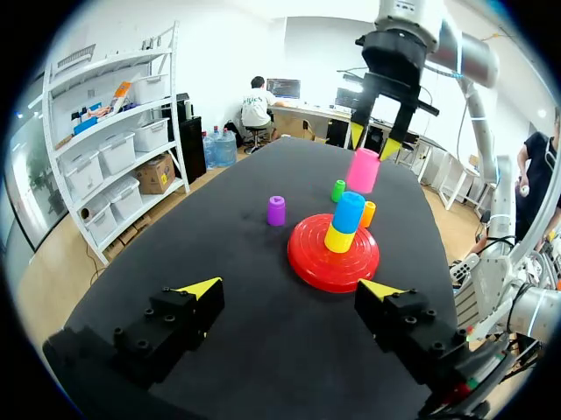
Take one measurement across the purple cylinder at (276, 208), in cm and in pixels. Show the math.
Actual size ≈ 5.9 cm
Edge pixels: (276, 196), (276, 225)
Apparent size = 225 - 196 = 29 px
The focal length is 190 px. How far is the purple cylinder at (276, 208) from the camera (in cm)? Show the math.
Distance from the camera = focal length · actual size / apparent size = 190 · 5.9 / 29 = 38.7 cm
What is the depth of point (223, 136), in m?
2.133
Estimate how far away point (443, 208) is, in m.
2.013
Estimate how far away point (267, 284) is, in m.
0.272
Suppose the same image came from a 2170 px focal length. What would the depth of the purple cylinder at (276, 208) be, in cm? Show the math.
Distance from the camera = focal length · actual size / apparent size = 2170 · 5.9 / 29 = 441.5 cm
